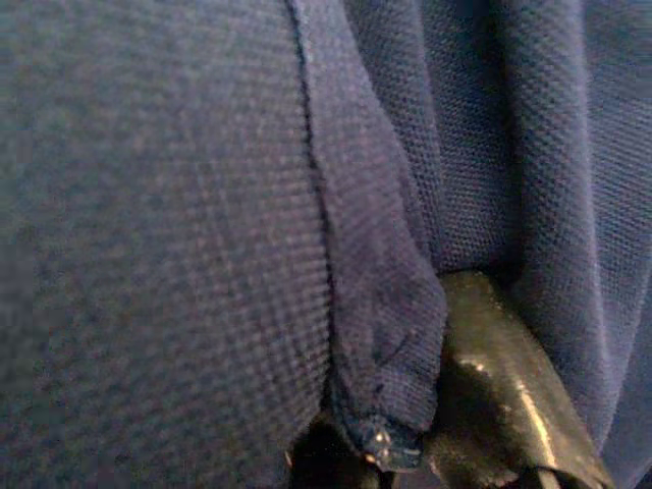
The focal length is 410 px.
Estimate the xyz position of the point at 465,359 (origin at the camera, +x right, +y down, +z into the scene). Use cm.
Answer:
(1.9, 1.7, 5.8)

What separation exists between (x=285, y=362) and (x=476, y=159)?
0.148ft

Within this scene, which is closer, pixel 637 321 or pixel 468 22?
pixel 468 22

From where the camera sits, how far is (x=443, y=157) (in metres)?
0.069

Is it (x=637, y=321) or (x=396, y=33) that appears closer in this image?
(x=396, y=33)

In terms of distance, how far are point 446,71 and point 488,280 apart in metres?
0.036

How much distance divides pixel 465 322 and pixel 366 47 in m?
0.044

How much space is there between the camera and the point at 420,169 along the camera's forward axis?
0.215ft

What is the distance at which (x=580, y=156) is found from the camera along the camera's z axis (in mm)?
62

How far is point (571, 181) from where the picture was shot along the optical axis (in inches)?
2.47

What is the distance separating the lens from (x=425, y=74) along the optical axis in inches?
2.49

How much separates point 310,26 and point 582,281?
57mm

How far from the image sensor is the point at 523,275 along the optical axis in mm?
69

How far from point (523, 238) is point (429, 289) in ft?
0.068

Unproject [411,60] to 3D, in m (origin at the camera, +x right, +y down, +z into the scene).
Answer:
(0.012, -0.027, 0.062)

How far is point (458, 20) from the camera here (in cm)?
6.4

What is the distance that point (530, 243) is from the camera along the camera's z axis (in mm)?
67

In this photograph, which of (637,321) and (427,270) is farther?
(637,321)

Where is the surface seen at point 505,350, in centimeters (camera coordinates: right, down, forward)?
(2.5, 1.6, 5.8)

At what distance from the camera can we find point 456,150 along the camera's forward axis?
0.225 feet

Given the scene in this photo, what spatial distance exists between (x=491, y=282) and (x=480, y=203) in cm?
1.4
